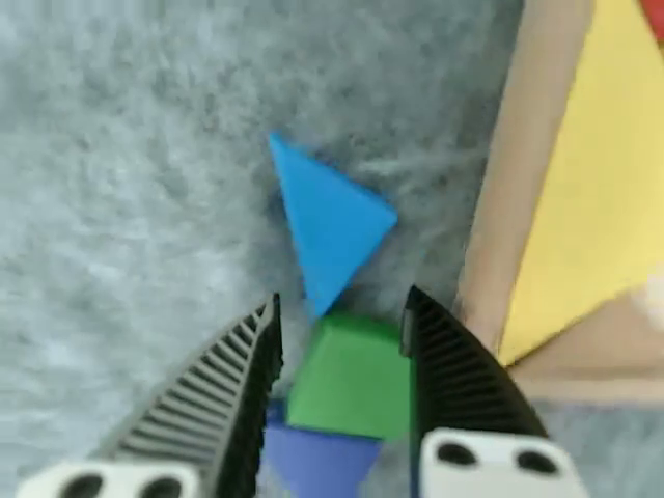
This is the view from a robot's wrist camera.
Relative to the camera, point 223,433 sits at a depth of 0.08 metres.
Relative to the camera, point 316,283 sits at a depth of 0.11 metres.
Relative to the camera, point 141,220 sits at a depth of 0.11 metres.
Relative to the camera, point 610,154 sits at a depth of 0.11 metres.
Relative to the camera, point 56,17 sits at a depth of 0.10 metres.
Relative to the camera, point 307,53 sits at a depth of 0.10 metres.
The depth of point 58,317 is 0.13 metres.
